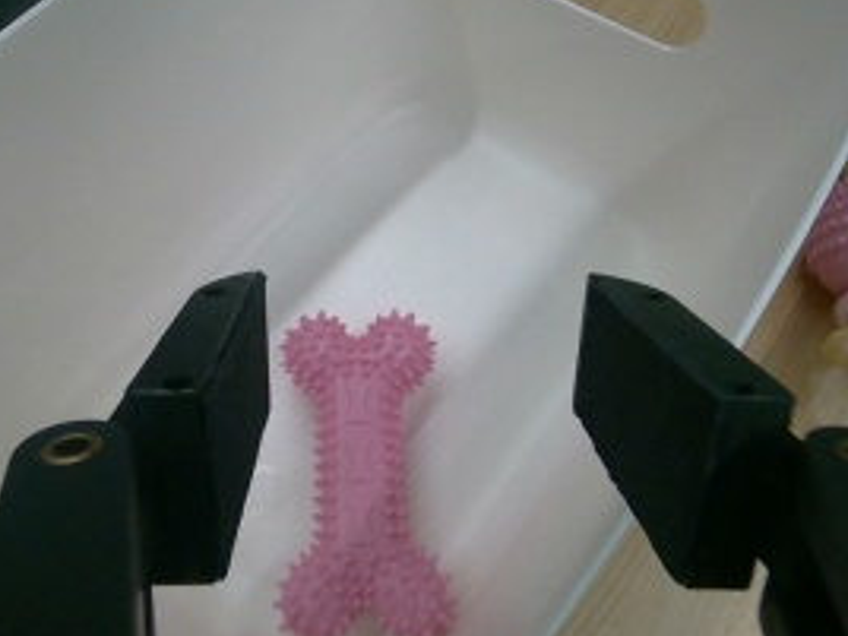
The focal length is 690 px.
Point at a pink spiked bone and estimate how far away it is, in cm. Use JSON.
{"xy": [365, 567], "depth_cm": 21.6}
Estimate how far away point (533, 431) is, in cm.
26.6
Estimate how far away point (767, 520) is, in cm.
7.0
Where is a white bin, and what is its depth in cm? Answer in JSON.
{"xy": [299, 102], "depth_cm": 29.0}
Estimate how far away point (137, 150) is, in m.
0.236
